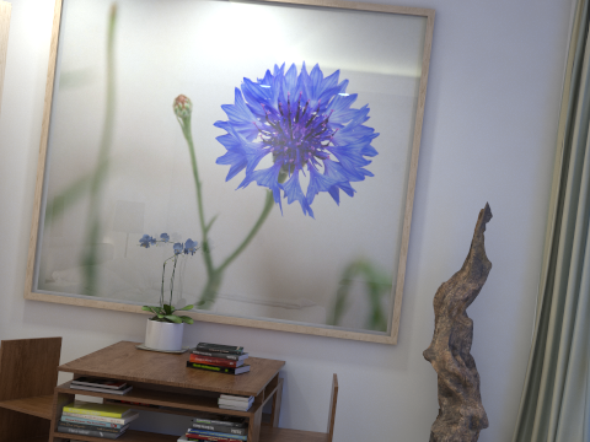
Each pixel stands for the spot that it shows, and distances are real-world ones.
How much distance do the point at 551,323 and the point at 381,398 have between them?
0.81 m

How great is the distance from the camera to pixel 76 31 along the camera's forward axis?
16.0 feet

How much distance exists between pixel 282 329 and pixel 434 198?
0.88 m

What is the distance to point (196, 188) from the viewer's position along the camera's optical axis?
190 inches

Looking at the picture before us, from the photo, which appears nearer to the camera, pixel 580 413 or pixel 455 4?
pixel 580 413

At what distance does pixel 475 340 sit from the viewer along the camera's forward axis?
4.71m

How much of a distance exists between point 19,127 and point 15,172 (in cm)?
21

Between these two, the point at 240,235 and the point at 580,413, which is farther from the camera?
the point at 240,235

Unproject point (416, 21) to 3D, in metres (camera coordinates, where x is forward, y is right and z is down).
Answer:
(4.73, 0.53, -0.87)

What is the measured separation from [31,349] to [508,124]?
224 cm

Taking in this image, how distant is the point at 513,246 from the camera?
185 inches

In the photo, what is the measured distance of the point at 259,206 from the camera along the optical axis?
4802 mm

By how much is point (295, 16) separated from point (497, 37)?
880 millimetres

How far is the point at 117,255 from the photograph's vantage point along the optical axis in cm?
487

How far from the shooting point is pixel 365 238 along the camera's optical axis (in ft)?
15.6

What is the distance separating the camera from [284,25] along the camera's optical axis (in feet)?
15.7

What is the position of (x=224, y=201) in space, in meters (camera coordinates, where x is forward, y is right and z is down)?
(4.82, -0.31, -0.08)

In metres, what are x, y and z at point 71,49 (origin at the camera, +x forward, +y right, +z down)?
(4.89, -1.00, -0.77)

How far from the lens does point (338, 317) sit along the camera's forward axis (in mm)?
4762

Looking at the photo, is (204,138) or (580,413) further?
(204,138)

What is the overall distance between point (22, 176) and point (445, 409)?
2.14 metres
